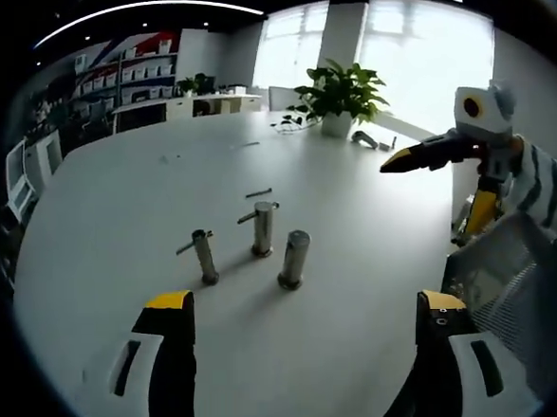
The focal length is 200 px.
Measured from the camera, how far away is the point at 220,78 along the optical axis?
4327mm

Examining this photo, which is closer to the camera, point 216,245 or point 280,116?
point 216,245

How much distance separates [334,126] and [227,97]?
2.66m

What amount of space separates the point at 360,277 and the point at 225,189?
0.26 metres

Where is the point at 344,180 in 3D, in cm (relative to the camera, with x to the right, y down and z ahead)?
(15.1, -6.4, 43.7)

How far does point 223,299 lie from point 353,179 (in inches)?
15.31

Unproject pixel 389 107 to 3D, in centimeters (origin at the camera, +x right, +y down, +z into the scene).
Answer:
(132.8, -125.5, 196.4)

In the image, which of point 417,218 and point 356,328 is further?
point 417,218

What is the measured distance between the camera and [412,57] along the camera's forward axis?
145.5 centimetres

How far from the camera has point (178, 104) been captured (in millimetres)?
2222

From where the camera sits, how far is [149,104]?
2.12 metres

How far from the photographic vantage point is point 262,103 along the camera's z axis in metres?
3.52

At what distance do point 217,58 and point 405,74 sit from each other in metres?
4.48

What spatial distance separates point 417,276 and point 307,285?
0.16 meters

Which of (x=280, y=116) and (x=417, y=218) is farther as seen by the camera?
(x=280, y=116)

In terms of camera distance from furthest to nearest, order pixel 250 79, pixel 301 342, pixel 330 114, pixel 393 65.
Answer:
pixel 250 79
pixel 393 65
pixel 330 114
pixel 301 342

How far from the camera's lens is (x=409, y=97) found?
1.72 m

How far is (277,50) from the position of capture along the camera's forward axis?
9.552 feet

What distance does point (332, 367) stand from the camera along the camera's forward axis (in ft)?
0.42

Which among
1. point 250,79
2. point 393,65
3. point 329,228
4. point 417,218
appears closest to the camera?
point 329,228

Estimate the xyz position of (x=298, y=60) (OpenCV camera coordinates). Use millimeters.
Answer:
(259, -2497, 2698)

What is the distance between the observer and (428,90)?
4.947 feet

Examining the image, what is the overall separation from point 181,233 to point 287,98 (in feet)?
5.50
